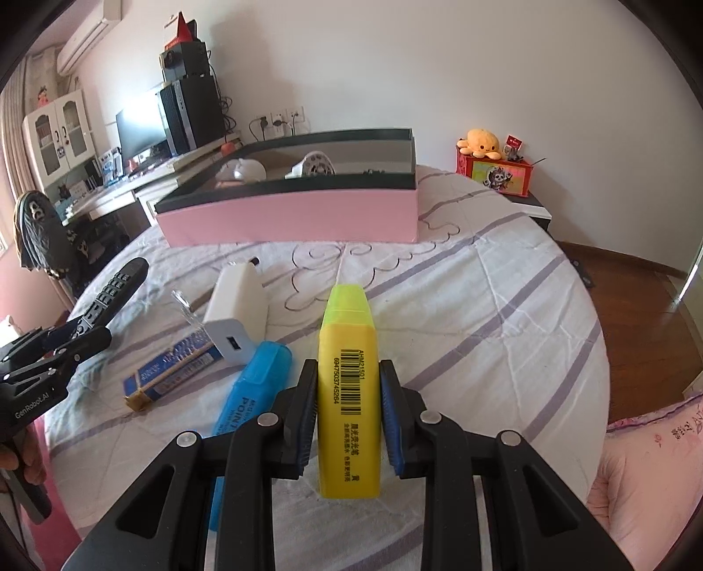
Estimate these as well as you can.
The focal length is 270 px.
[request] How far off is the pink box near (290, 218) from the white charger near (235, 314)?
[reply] roughly 12.2 cm
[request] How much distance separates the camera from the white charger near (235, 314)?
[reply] roughly 12.7 cm
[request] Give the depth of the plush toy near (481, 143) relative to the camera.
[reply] roughly 87.6 cm
